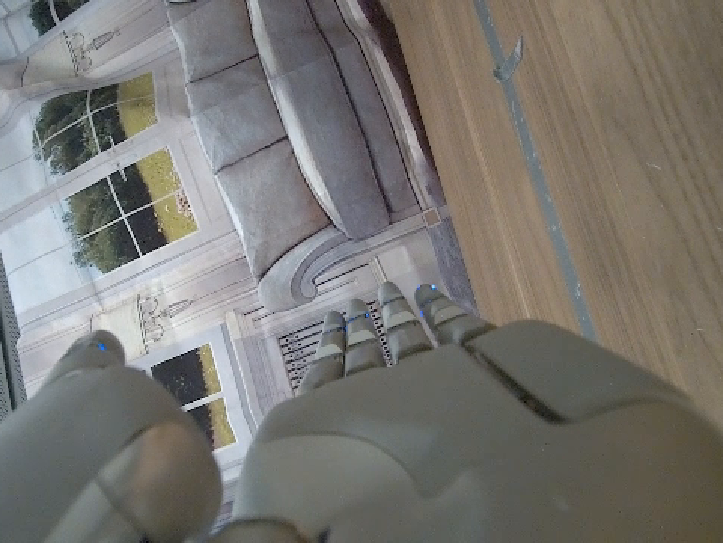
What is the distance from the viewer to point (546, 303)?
35.6 centimetres

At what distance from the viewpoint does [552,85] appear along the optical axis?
0.27 meters

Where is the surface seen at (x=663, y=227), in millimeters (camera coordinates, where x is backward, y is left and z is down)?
(-209, -163, -21)

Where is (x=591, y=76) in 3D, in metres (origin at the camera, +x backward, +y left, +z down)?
(-0.230, -0.137, -0.108)

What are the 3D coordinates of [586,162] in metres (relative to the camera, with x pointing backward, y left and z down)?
(-0.252, -0.149, -0.067)

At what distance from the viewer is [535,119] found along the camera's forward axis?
0.969 feet

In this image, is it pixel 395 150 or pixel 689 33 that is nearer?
pixel 689 33

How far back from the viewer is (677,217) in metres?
0.20

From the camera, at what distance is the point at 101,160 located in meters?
0.57

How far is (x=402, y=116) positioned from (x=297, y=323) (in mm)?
368

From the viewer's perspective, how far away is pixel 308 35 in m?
0.63

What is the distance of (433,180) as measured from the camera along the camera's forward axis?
58.2 cm

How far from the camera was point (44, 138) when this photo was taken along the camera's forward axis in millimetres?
589

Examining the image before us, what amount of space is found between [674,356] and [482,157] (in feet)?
0.82

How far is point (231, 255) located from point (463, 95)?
0.42m

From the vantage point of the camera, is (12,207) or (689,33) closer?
(689,33)

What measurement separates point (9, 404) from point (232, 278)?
1196 mm

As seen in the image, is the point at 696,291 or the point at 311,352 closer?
the point at 696,291

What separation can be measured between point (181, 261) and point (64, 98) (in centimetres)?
38.6

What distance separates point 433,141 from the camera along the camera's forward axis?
55.9 cm

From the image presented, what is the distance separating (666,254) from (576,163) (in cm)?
8.2

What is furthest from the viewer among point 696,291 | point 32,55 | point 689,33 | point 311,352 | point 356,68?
point 32,55

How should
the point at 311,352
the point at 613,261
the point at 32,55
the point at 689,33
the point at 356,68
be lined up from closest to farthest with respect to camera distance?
the point at 689,33 < the point at 613,261 < the point at 311,352 < the point at 356,68 < the point at 32,55
